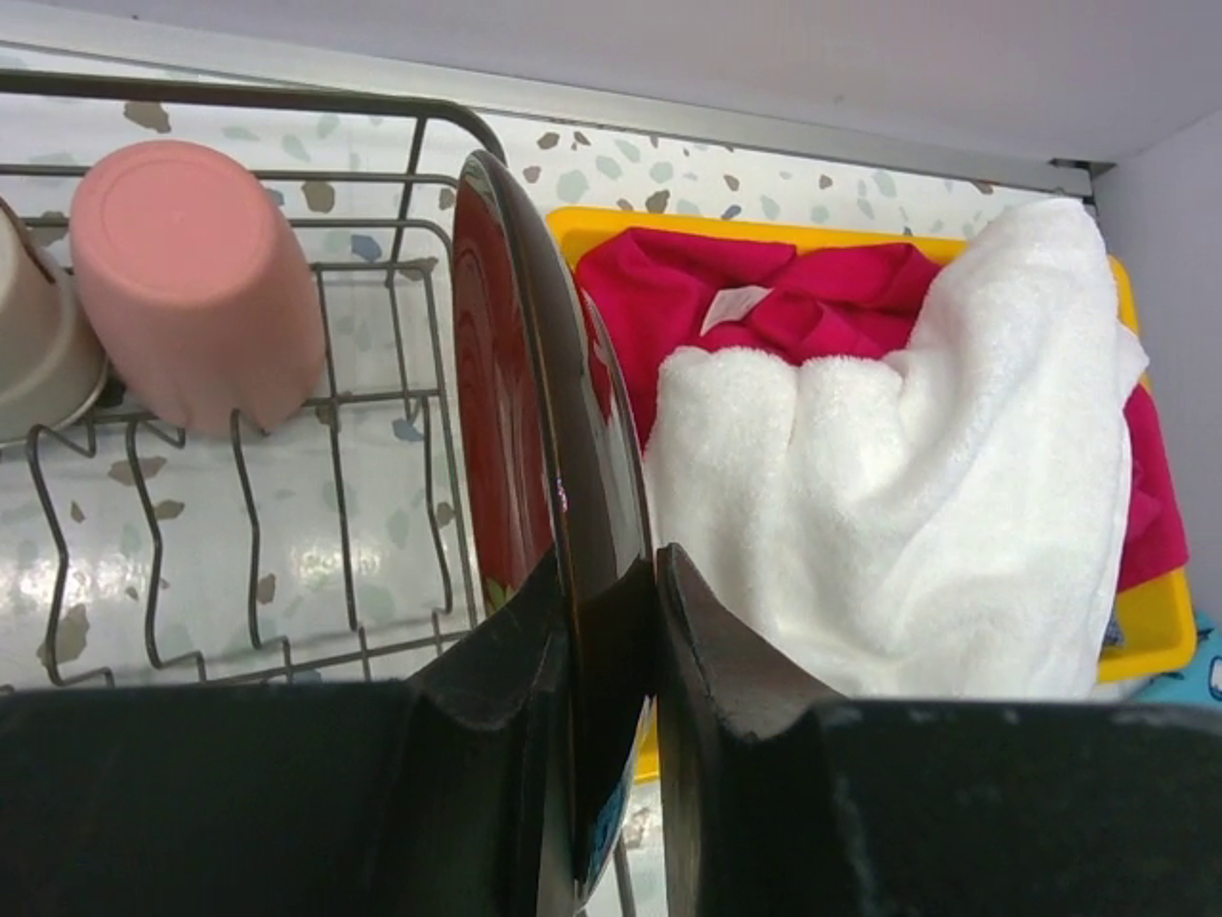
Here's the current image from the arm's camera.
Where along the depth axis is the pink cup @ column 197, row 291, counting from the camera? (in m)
0.213
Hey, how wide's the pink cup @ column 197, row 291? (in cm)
6.9
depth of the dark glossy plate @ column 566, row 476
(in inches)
4.2
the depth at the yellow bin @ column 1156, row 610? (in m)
0.436
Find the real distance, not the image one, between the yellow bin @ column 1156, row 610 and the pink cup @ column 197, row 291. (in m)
0.506
